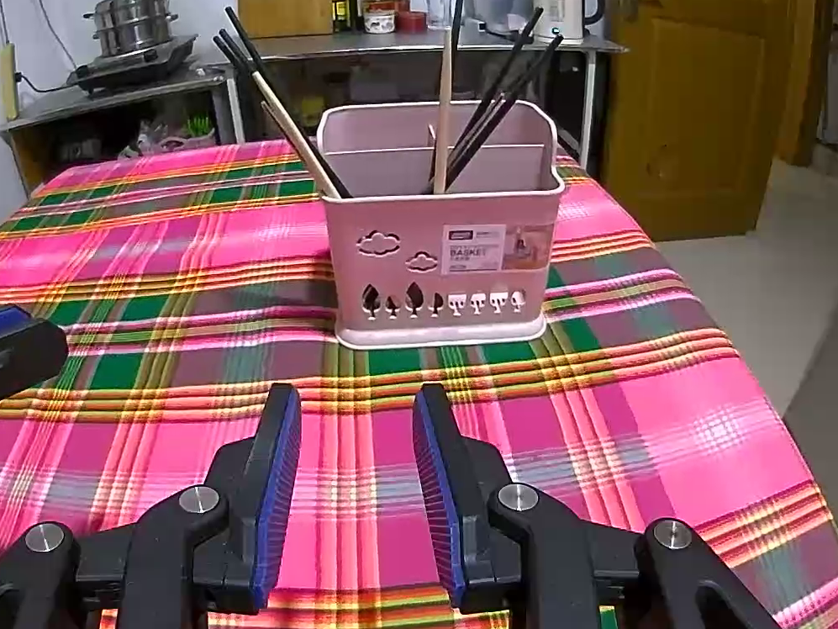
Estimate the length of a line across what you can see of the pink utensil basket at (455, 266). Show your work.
Real span ≈ 13.9 cm
Edges: (328, 229), (556, 217)
Apparent span = √((556 − 328)² + (229 − 217)²) = 228 px
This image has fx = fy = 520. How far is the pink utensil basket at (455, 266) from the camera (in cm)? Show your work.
Depth = focal length × real span ÷ apparent span = 520 × 13.9 ÷ 228 = 31.7 cm
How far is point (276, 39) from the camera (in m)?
1.527
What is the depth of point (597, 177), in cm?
159.2
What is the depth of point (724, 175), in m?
1.547
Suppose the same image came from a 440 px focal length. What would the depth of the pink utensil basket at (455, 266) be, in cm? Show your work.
Depth = focal length × real span ÷ apparent span = 440 × 13.9 ÷ 228 = 26.8 cm
